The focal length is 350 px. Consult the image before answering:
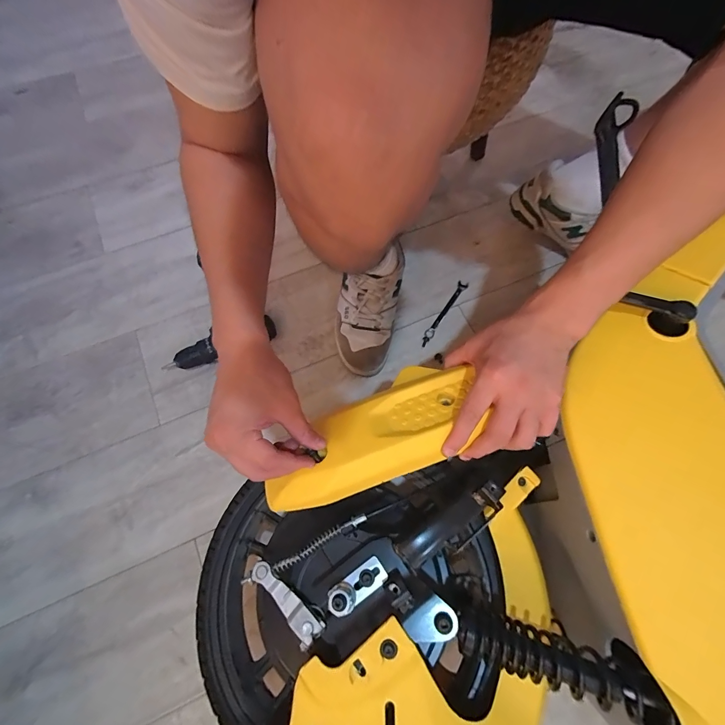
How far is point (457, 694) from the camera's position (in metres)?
0.369

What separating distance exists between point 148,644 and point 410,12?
74.8cm

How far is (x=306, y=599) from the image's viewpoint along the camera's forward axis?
36.1 cm

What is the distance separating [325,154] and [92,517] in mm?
663

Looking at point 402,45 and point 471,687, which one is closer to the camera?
point 402,45

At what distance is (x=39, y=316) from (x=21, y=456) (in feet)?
0.893

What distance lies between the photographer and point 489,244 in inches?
30.17

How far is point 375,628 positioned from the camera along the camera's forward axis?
330mm

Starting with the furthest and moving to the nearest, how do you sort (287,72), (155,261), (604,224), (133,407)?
(155,261)
(133,407)
(604,224)
(287,72)

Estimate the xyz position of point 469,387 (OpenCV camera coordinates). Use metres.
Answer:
(0.110, 0.026, 0.361)

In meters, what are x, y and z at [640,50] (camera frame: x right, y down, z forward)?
(0.802, -0.900, 1.013)

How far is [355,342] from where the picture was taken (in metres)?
0.633

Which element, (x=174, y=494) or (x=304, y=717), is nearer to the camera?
(x=304, y=717)

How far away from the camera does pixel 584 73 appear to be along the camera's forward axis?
37.10 inches

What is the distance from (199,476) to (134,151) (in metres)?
0.808

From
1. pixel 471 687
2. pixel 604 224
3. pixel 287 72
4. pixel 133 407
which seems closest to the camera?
pixel 287 72

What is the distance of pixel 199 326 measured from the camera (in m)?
0.691

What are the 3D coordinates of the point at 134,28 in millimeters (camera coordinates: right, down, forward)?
(-167, -245, 257)

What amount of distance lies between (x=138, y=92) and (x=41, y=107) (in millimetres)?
265

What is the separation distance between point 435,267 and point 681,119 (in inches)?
19.17

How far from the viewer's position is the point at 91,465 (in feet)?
1.946

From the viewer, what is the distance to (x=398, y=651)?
1.053 ft

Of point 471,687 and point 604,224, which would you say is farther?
point 471,687
